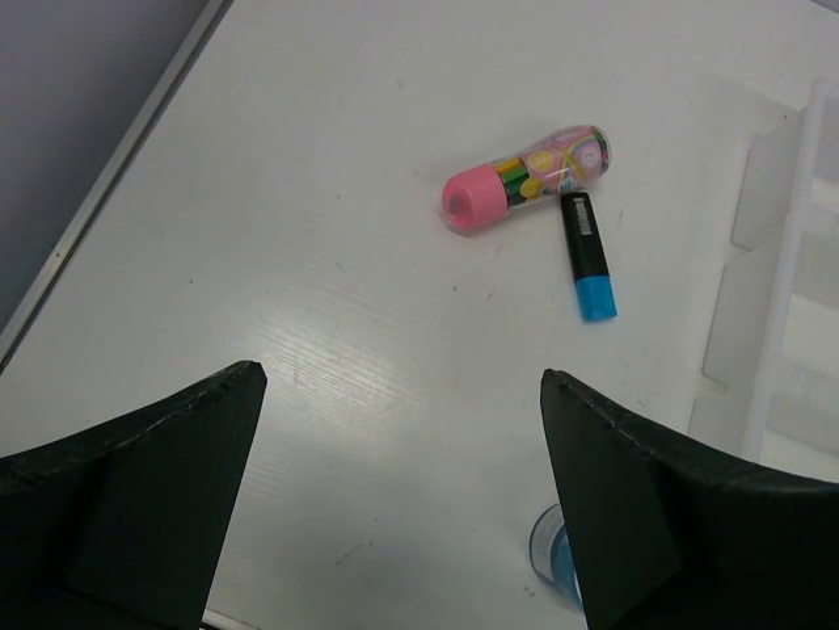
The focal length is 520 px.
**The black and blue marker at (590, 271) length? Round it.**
approximately 10 cm

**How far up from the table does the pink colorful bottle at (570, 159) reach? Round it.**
approximately 5 cm

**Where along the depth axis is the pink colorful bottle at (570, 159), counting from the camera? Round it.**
approximately 38 cm

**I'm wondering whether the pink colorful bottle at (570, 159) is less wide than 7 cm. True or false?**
true

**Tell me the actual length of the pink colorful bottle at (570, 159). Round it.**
approximately 14 cm

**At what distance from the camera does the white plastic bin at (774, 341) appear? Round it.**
approximately 33 cm

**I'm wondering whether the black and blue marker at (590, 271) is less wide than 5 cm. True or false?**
true

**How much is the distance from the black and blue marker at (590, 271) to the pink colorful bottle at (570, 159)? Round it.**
approximately 9 cm

